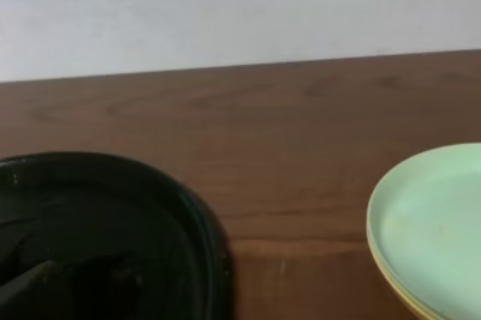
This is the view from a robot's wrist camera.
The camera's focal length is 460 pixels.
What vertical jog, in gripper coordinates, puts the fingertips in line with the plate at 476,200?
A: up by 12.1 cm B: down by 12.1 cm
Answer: B
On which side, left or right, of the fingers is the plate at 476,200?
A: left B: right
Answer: B
